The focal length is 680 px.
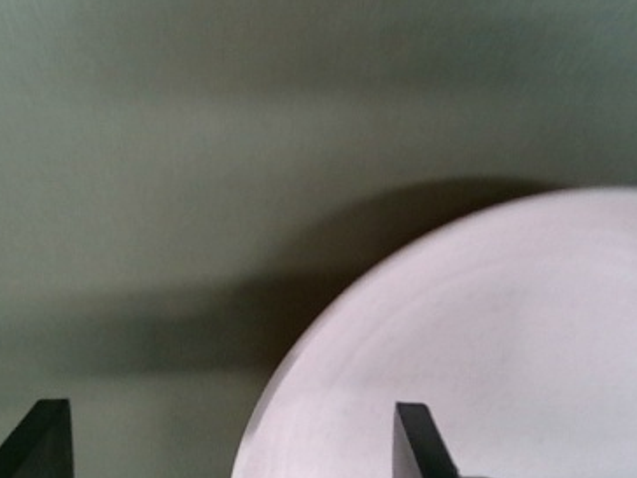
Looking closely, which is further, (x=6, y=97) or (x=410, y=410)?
(x=6, y=97)

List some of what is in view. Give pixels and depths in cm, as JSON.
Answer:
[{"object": "pink plate", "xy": [548, 365], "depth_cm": 22.6}]

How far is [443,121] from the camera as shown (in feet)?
0.648

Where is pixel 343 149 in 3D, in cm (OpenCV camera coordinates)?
(0.7, -2.6, 19.6)

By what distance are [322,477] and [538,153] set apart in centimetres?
12.3

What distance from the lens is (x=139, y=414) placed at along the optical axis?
21.6cm

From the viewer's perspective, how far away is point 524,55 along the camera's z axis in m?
0.194

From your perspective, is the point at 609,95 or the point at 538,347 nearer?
the point at 609,95

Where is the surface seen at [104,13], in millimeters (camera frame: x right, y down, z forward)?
(-57, -60, 175)

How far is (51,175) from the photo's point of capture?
0.187 m

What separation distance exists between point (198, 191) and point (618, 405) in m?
0.156

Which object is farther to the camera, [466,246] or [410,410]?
[466,246]

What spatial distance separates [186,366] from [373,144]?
0.294 ft

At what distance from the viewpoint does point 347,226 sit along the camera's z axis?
20.5 centimetres

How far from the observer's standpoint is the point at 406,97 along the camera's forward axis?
194 mm

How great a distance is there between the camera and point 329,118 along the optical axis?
193mm

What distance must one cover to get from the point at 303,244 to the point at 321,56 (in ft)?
0.181

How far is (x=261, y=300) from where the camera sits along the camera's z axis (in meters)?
0.209
